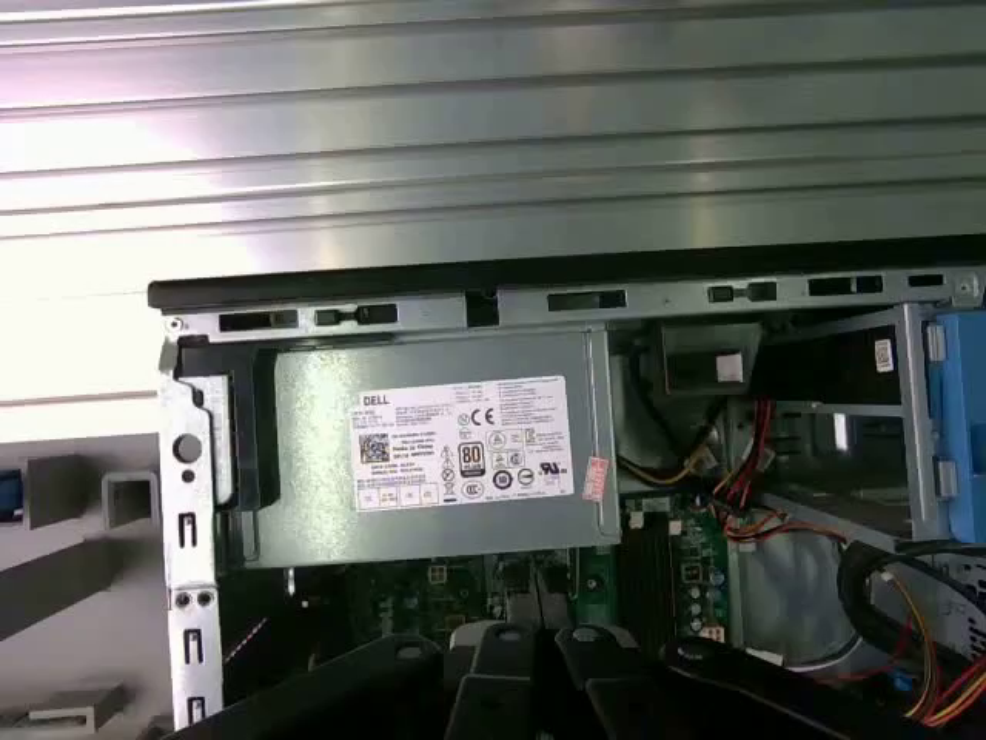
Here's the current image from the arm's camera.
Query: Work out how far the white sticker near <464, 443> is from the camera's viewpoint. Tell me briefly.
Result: Approximately 215mm.
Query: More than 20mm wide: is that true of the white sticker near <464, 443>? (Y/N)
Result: Y
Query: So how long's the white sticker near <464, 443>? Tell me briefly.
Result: I'd say 76mm.
